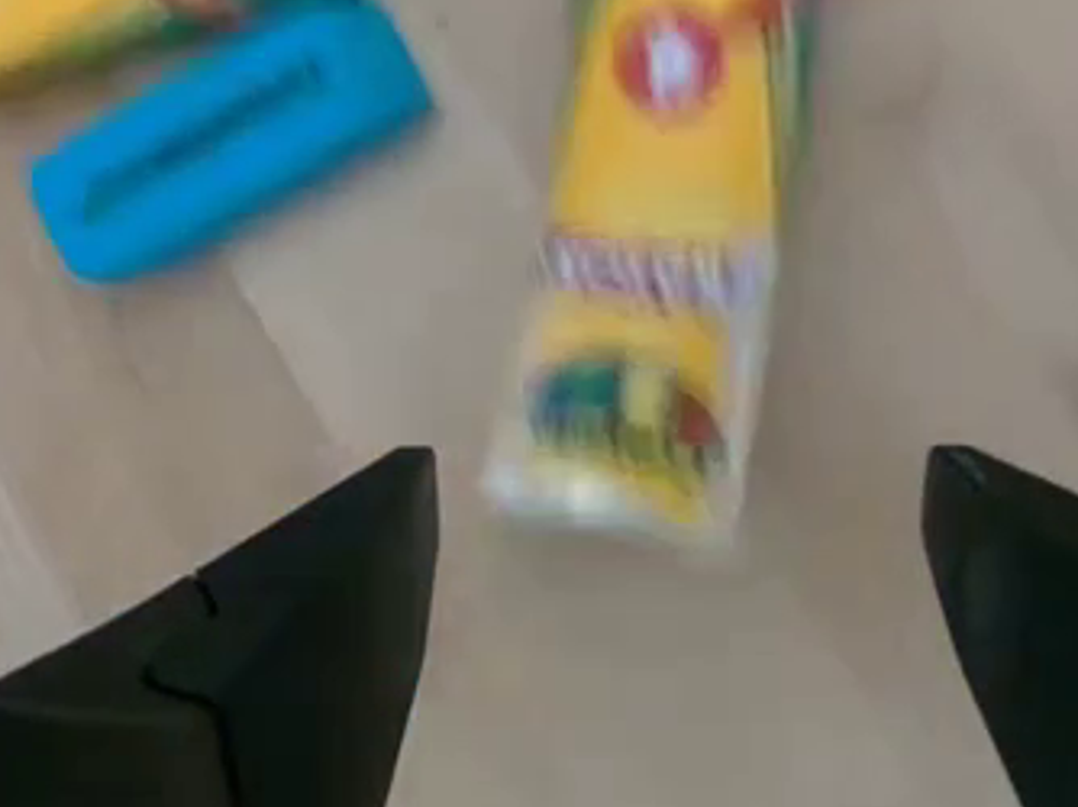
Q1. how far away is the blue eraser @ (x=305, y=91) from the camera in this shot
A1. 6 in

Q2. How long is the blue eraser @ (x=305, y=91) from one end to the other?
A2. 2 in

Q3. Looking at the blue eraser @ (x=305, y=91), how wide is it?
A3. 1 in

